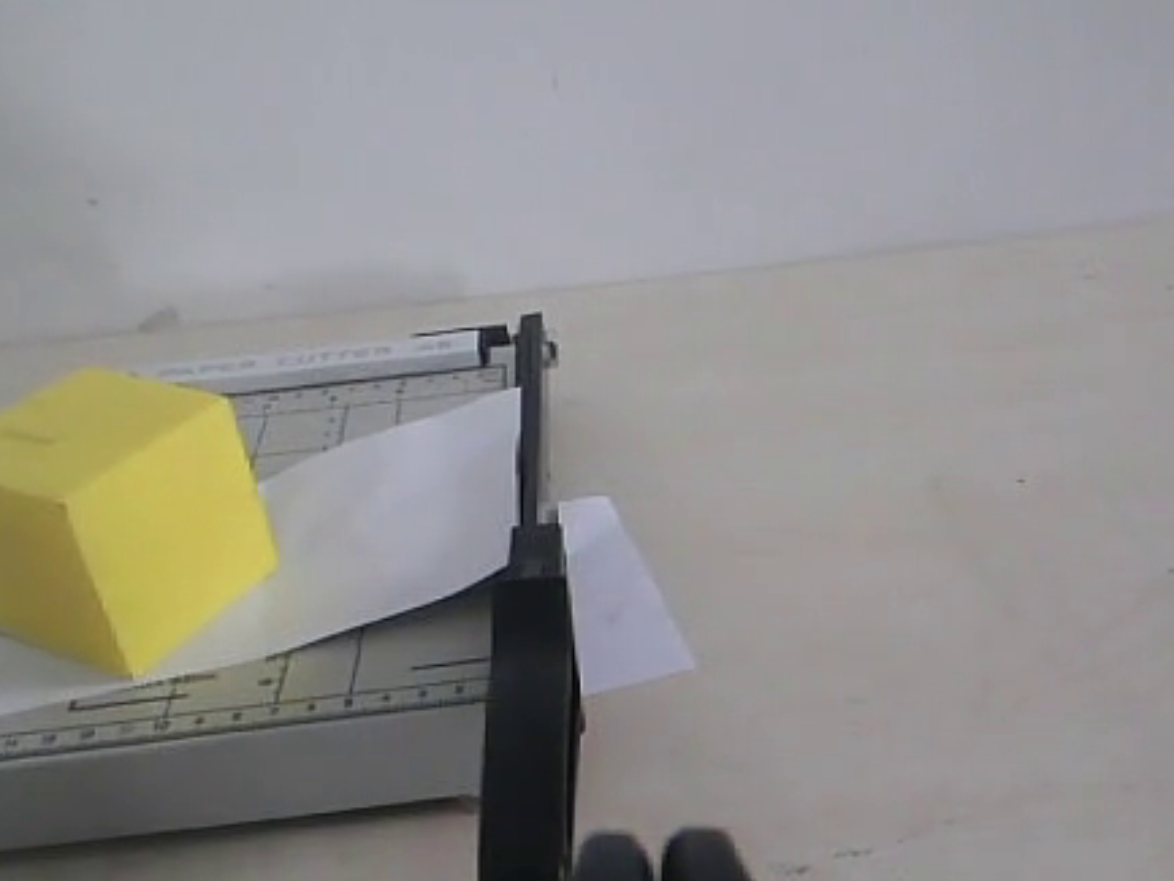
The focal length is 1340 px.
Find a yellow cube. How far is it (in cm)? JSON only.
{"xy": [101, 505], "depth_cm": 35.9}
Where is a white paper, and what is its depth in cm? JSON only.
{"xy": [394, 519], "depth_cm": 43.5}
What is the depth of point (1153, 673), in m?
0.404
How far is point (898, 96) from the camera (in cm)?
62.9
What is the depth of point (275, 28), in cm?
59.9
